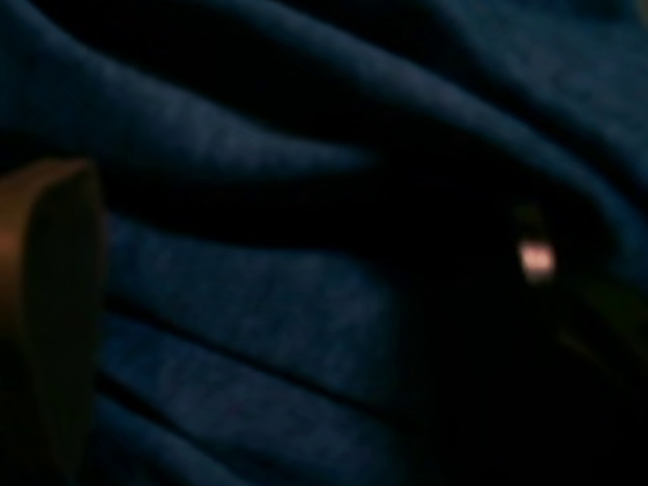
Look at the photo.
Looking through the camera, the t-shirt at <336, 109> is about 10 cm away.
Looking through the camera, the spot at pixel <373, 274> is about 10 cm away.
Looking through the camera, the spot at pixel <453, 121> is about 9 cm away.
Looking through the camera, the spot at pixel <121, 352> is about 10 cm away.
Looking through the camera, the spot at pixel <54, 90> is about 11 cm away.
Looking through the camera, the spot at pixel <331, 327> is about 10 cm away.
